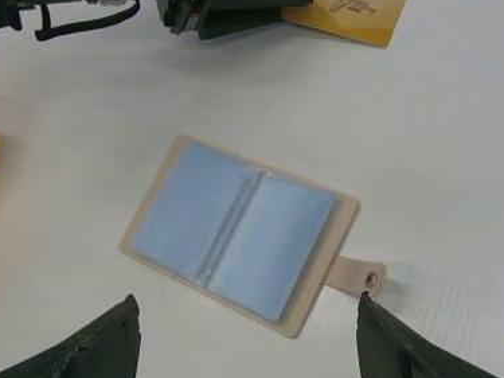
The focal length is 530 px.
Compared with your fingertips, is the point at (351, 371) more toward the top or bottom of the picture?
bottom
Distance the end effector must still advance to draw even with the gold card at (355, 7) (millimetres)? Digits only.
318
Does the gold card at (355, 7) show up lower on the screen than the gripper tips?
no
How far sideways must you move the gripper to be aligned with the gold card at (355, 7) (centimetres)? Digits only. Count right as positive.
+7.5
